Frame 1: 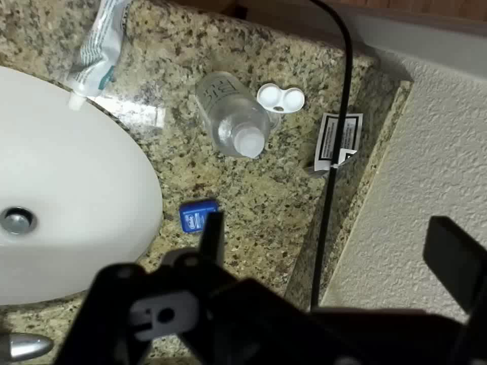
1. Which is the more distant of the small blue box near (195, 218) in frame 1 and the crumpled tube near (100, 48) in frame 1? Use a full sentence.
Given the small blue box near (195, 218) in frame 1 and the crumpled tube near (100, 48) in frame 1, the farther one from the lens is the small blue box.
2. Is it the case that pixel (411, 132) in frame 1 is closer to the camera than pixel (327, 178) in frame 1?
Yes
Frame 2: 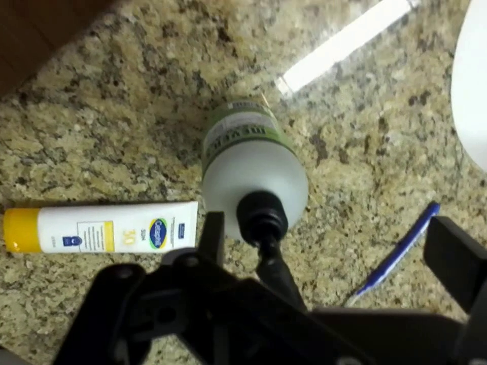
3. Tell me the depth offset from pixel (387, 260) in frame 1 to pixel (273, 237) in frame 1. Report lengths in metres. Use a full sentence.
Behind pixel (387, 260) in frame 1, at a greater camera distance, sits pixel (273, 237) in frame 1, by 0.123 m.
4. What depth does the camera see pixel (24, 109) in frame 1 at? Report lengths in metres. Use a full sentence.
The estimated depth of pixel (24, 109) in frame 1 from the camera is 0.418 m.
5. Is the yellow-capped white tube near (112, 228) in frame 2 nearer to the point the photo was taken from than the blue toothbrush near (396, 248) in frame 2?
Yes
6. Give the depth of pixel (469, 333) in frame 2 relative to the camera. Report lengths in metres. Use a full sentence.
From the look of it, pixel (469, 333) in frame 2 is 0.075 m from the camera.
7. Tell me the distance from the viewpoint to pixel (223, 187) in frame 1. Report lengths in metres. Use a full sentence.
The scene depth at pixel (223, 187) in frame 1 is 0.515 m.
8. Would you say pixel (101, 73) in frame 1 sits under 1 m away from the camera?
Yes
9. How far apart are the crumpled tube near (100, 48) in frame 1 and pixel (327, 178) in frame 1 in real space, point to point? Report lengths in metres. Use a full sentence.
A straight line from the crumpled tube near (100, 48) in frame 1 to pixel (327, 178) in frame 1 would be 0.337 m long.
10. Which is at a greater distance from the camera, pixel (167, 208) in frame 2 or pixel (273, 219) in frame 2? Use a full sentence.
Depth comparison of pixel (167, 208) in frame 2 and pixel (273, 219) in frame 2: the farther is pixel (167, 208) in frame 2.
